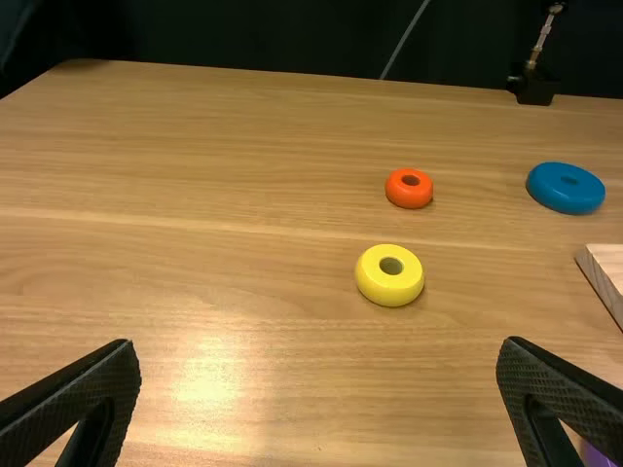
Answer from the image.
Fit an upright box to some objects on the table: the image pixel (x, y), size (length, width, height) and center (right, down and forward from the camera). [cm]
1. yellow ring: [386, 274]; [4.5, 4.3, 2.0]; [5.3, 3.2, 26.8] cm

